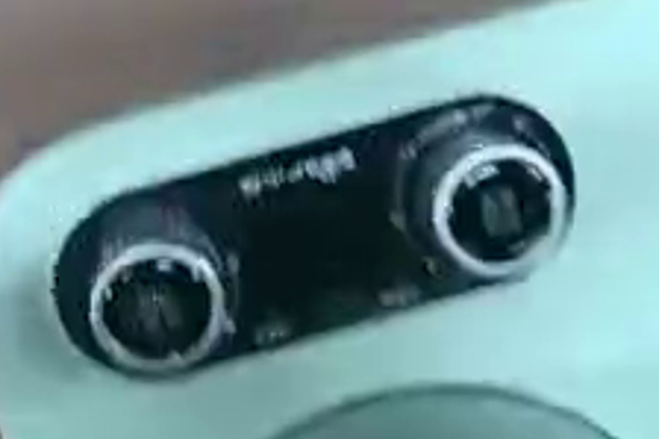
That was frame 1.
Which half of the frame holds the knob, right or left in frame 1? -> left
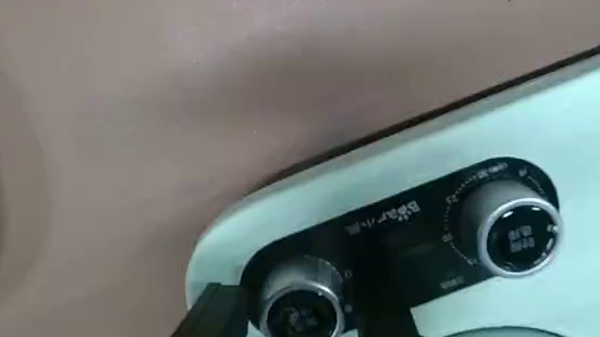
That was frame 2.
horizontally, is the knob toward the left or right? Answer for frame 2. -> right
